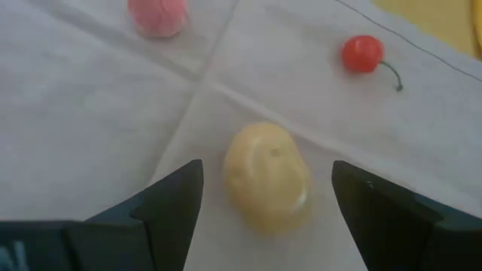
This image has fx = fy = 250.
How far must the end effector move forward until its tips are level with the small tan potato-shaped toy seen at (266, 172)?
0.7 centimeters.
